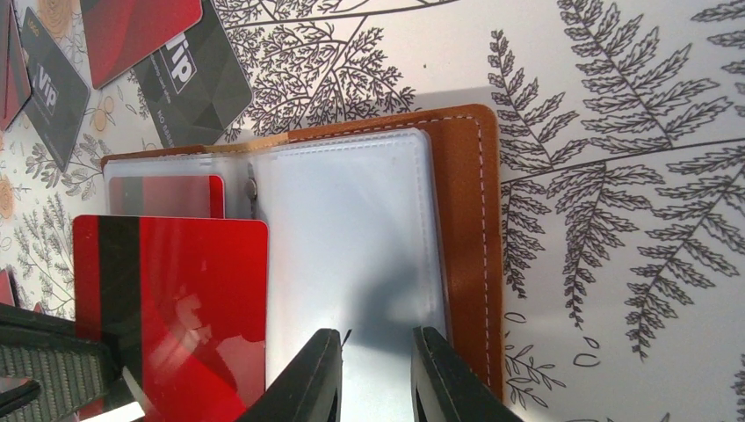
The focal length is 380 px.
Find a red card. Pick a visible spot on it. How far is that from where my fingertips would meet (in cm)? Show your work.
Where the fingertips would meet: pixel (381, 348), depth ≈ 9.5 cm
Red card: pixel (171, 272), depth ≈ 10.9 cm
Forward = object depth - fingertip depth = 10.9 - 9.5 = 1.4 cm
Right of the fingertips ≈ -6.1 cm
Down from the fingertips ≈ -1.7 cm
Total distance = √(forward² + right² + down²) = √(1.4² + (-6.1)² + (-1.7)²) = 6.5 cm
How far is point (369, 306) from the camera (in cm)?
9.9
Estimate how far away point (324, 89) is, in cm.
11.3
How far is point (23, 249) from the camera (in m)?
0.241
